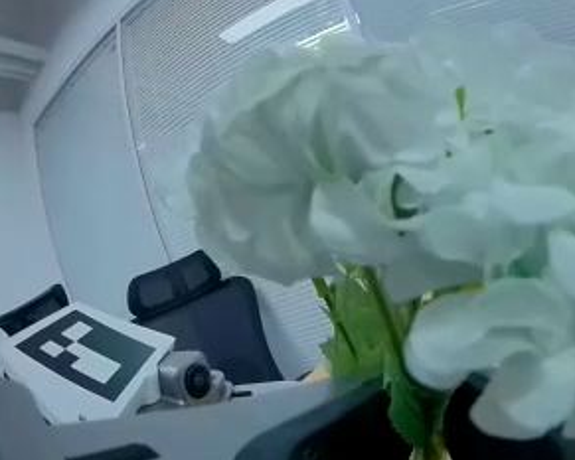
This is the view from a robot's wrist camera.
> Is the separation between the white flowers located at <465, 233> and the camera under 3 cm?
No
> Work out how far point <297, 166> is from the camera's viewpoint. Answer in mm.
Its depth is about 85 mm.
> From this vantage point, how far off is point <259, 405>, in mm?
85 mm.
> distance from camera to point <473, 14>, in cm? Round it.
Point <473, 14> sits about 69 cm away.
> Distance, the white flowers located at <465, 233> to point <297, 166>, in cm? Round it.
That's roughly 5 cm.
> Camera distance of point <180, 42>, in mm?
About 1246 mm.
